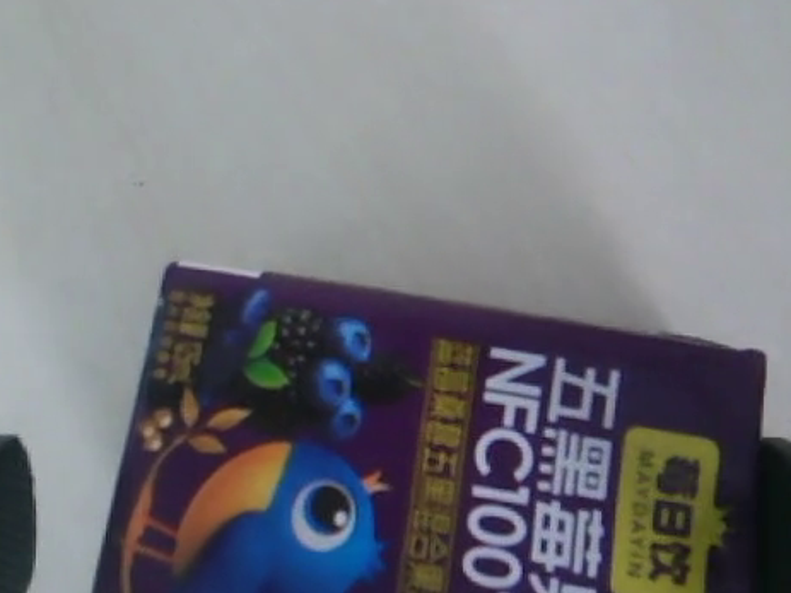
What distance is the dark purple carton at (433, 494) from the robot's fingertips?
0.3 inches
